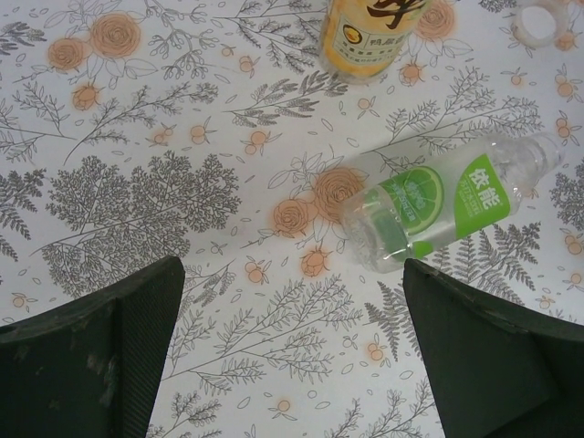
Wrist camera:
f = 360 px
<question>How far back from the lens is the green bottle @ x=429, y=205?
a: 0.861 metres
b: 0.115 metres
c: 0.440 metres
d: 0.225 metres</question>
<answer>d</answer>
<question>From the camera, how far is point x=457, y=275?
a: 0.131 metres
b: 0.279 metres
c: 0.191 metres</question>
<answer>b</answer>
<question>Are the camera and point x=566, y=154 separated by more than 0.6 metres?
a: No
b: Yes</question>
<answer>a</answer>
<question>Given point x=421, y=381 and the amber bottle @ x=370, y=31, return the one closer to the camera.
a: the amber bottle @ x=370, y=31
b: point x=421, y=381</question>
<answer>a</answer>
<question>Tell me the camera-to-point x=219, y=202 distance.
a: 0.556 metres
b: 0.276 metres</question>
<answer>b</answer>
